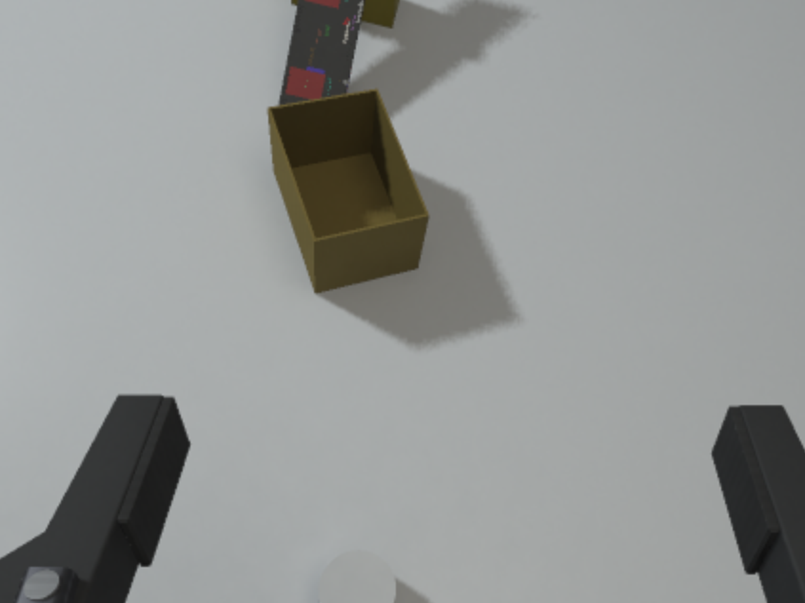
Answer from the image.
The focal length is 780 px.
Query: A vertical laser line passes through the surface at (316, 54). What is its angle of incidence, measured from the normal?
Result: Roughly 28 deg
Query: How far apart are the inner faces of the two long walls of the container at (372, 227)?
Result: Roughly 66 millimetres
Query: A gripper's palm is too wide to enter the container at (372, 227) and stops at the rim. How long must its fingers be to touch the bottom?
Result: Roughly 60 millimetres
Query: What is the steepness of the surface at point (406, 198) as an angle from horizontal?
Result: Roughly 90 deg
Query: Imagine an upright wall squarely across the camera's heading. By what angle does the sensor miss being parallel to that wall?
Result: Roughly 62 deg
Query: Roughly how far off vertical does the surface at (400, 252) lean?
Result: Roughly 0 deg
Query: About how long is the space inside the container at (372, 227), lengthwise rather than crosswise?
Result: Roughly 93 millimetres
